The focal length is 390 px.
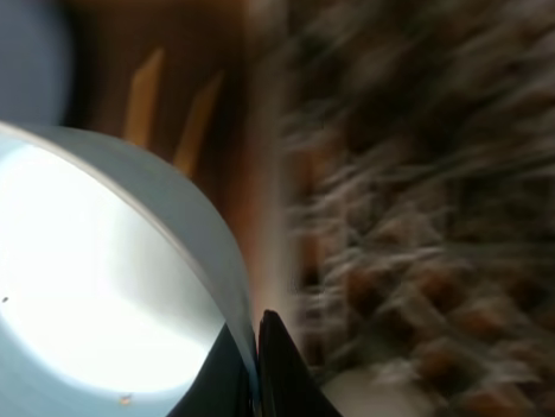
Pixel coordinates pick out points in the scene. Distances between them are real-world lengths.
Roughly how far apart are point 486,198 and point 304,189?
0.125m

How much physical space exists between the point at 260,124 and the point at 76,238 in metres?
0.185

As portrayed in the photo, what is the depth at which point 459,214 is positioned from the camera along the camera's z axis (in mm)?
275

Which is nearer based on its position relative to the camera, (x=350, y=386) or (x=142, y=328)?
(x=142, y=328)

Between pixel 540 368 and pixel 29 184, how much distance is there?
0.313 metres

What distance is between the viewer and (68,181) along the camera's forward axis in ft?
0.377

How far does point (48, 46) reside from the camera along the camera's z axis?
0.291 m

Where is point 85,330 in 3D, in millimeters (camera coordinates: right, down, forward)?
(-67, 43, 130)

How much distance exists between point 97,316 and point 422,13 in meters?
0.291

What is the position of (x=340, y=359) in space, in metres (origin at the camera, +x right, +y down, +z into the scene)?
(0.043, 0.104, 0.270)

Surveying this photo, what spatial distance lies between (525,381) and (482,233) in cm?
10.0

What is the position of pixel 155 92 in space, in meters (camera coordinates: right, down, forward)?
(-0.094, -0.089, 0.287)

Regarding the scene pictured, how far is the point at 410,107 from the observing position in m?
0.282

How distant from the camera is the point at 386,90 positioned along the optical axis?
0.283 metres

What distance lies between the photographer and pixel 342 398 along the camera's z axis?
267mm

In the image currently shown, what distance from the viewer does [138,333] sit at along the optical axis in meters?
0.129

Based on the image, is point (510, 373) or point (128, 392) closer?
point (128, 392)

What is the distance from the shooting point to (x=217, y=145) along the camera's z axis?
0.284m

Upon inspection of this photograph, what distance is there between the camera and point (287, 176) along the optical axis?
0.921 feet

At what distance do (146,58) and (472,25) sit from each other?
0.241 metres

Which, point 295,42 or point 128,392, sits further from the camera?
point 295,42
